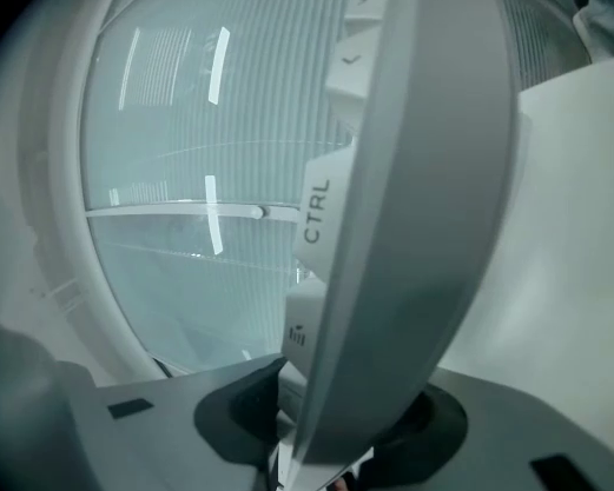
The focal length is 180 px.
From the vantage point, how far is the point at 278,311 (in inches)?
20.00

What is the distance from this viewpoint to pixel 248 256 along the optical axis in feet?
1.559

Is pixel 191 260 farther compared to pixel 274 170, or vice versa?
pixel 191 260

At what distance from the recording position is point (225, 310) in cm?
56.1

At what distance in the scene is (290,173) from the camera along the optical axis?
38.8 cm

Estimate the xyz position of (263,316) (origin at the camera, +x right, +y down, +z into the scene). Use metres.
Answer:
(-0.140, 0.217, 0.528)

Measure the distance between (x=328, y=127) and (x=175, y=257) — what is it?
59.9 centimetres

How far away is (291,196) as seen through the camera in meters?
0.398

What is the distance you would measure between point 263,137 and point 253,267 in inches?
12.80

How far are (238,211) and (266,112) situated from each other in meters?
0.241

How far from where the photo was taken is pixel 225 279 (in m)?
0.519

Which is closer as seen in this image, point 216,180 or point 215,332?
point 216,180

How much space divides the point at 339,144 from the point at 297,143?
0.091 meters

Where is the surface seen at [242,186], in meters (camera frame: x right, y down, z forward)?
(-0.158, -0.143, 0.423)

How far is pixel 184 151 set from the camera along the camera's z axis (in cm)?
43.2

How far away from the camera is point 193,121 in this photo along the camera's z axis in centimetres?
40.2

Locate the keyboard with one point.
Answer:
(418, 221)
